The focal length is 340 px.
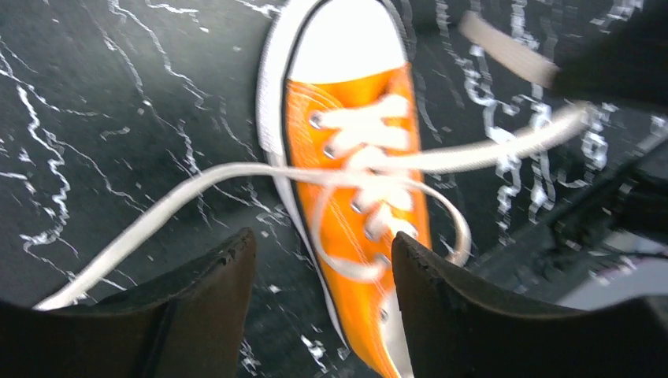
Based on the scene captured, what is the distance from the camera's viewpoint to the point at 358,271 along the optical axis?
0.193 m

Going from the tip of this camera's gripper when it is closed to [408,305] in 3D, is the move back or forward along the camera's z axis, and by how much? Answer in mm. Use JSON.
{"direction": "back", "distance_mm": 34}

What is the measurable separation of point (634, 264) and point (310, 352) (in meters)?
0.422

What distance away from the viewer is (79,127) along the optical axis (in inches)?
6.55

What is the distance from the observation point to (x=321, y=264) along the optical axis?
210 millimetres

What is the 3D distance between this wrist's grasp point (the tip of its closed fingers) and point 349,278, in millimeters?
59

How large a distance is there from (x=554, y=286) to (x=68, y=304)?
1.429ft

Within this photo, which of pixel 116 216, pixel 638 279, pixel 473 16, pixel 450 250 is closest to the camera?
pixel 116 216

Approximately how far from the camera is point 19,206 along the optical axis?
0.167 metres

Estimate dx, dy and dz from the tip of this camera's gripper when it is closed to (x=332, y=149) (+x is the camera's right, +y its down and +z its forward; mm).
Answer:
(5, -39, 24)

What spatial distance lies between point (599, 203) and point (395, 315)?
0.915ft

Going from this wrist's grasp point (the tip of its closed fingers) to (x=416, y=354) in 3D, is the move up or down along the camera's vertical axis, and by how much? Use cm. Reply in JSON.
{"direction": "down", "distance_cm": 3.3}

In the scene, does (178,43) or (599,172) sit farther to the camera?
(599,172)

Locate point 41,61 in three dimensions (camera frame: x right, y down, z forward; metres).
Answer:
(-0.131, -0.059, 0.153)

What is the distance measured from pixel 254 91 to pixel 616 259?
45.2 centimetres

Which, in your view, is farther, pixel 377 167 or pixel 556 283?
pixel 556 283

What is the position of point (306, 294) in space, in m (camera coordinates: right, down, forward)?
(-0.015, 0.074, 0.249)

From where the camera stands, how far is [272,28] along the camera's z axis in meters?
0.185

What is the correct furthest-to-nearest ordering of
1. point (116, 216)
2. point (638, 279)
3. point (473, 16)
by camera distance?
point (638, 279)
point (473, 16)
point (116, 216)

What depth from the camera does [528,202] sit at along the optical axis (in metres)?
0.311

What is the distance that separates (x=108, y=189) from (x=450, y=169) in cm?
22.8

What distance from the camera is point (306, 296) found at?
0.819 feet

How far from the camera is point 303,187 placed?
18.5 cm

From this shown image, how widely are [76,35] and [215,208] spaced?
0.107 m

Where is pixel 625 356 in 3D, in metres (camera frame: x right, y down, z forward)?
(0.032, 0.018, 0.036)

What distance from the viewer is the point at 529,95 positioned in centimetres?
27.0
